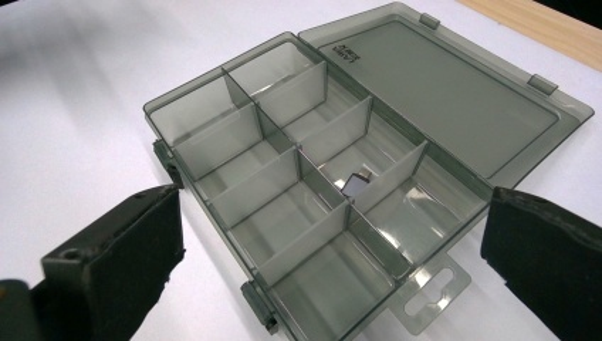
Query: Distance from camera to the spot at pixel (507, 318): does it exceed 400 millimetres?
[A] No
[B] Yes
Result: [A] No
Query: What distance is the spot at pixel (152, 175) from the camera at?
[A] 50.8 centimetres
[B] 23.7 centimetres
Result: [B] 23.7 centimetres
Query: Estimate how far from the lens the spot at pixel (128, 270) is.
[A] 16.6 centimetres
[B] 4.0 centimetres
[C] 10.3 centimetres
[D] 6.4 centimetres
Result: [D] 6.4 centimetres
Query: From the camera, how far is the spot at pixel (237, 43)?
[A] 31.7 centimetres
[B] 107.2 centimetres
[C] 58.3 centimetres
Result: [A] 31.7 centimetres
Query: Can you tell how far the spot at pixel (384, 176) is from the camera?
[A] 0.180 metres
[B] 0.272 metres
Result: [A] 0.180 metres
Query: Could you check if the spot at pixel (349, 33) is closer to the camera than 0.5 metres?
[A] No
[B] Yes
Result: [B] Yes
